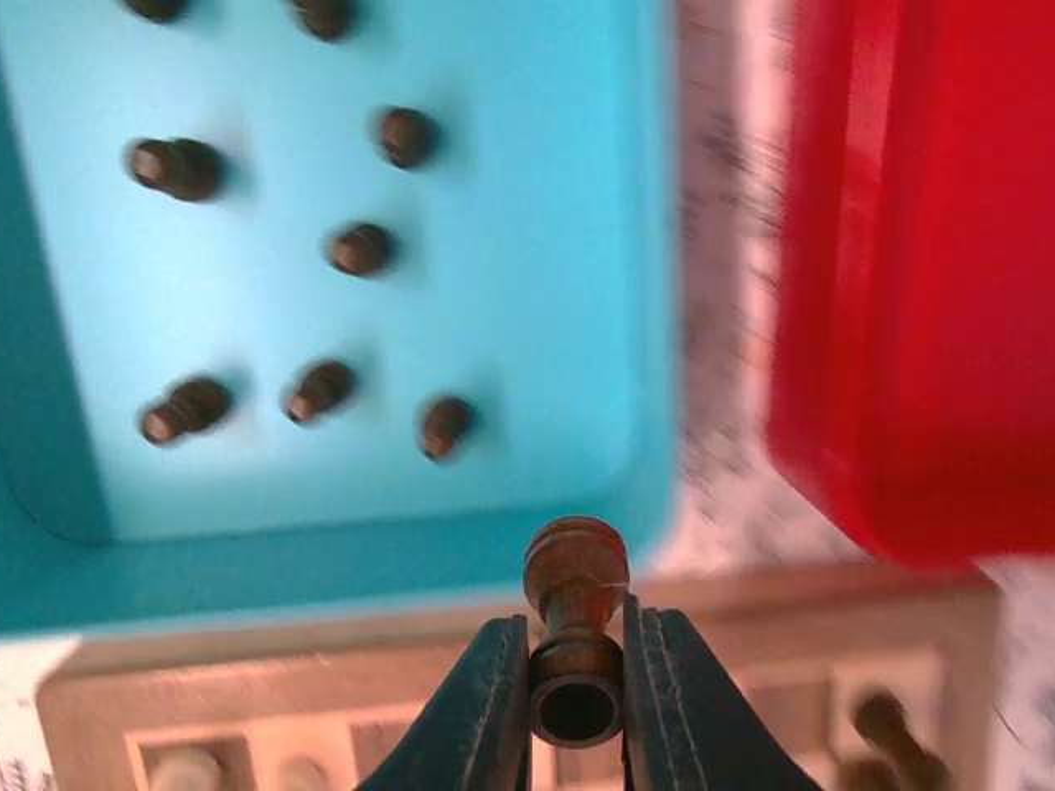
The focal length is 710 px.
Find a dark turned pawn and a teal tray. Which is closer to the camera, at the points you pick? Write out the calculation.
Dark turned pawn: pixel (175, 165), depth ~ 16.8 cm
Teal tray: pixel (73, 289), depth ~ 19.2 cm
Comparison: 16.8 < 19.2
Closer: dark turned pawn
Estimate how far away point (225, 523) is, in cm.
21.1
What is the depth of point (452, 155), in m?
0.193
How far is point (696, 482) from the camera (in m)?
0.224
